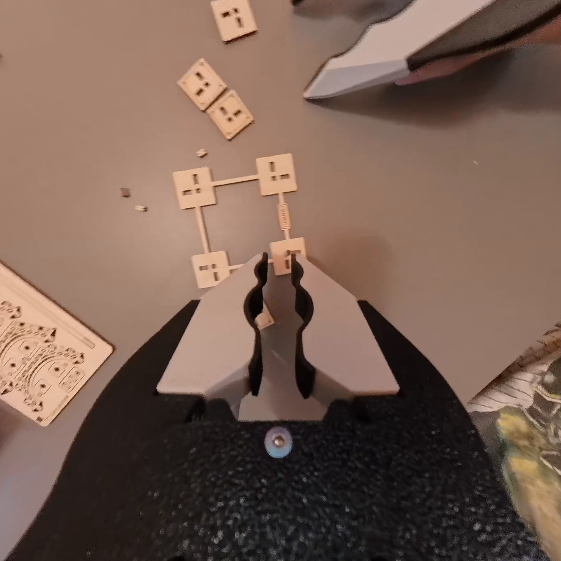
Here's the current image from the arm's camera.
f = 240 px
Input: What's the distance to point (29,309) from the camera position?
[1] 0.12 m
[2] 0.18 m
Output: 2
Input: Which one is deeper in the image, point (353,107) or point (460,317)?
[1] point (460,317)
[2] point (353,107)
Output: 1
Input: Point (126,336) farther than point (238,297) by?
[1] 0.09 m
[2] 0.05 m
Output: 1
